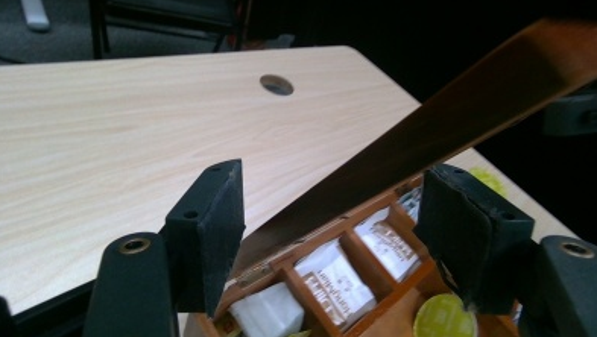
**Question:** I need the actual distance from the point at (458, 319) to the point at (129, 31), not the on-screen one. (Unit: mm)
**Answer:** 1654 millimetres

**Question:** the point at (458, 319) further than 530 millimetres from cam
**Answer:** No

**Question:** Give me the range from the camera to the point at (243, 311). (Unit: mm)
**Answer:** 196 millimetres

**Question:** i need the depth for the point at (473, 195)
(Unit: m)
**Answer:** 0.075 metres

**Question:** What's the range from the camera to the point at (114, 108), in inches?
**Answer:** 13.1 inches

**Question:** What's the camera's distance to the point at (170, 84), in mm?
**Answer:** 388 millimetres

